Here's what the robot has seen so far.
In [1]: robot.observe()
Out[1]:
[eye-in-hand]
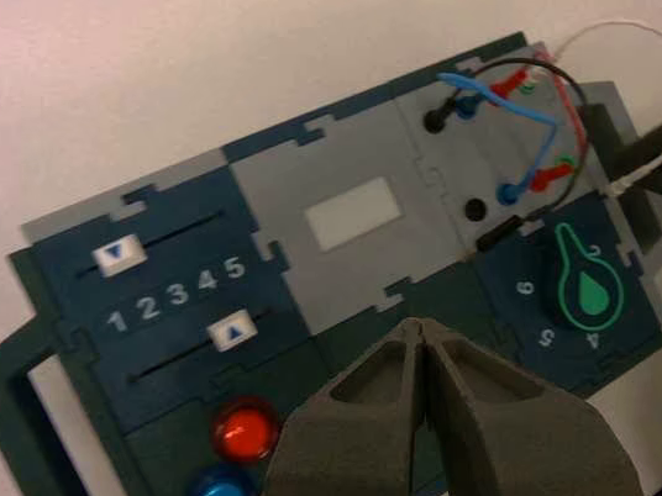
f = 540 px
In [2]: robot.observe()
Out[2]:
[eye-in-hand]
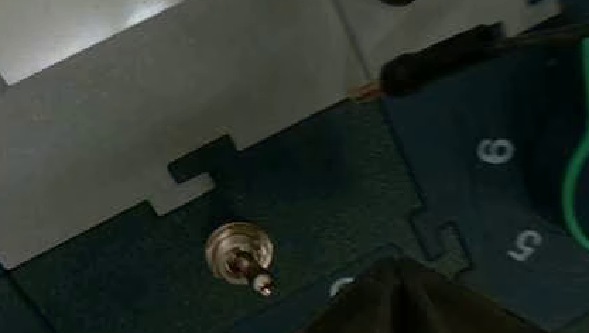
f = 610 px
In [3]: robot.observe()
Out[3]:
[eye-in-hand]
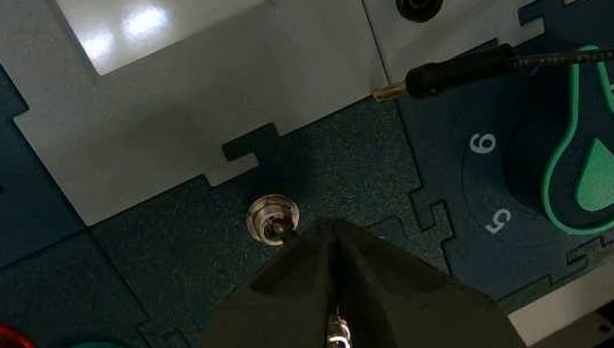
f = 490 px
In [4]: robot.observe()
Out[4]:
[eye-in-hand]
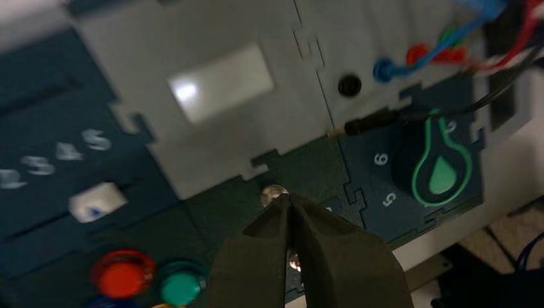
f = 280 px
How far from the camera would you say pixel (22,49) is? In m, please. It's about 0.122m away.
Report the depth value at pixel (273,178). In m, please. 0.170m, roughly.
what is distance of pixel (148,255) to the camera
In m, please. The depth is 0.166m.
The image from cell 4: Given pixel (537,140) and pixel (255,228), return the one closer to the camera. Pixel (255,228) is nearer the lens.
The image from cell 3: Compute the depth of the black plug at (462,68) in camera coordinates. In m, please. Maybe 0.120m.
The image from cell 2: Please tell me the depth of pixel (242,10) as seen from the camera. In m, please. The depth is 0.143m.
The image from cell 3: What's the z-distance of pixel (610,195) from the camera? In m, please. I'd estimate 0.159m.
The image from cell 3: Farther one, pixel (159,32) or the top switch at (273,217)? The top switch at (273,217) is deeper.
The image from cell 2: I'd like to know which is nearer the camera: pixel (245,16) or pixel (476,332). The closer one is pixel (476,332).
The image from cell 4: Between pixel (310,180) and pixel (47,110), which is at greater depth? Pixel (310,180), I'd say.
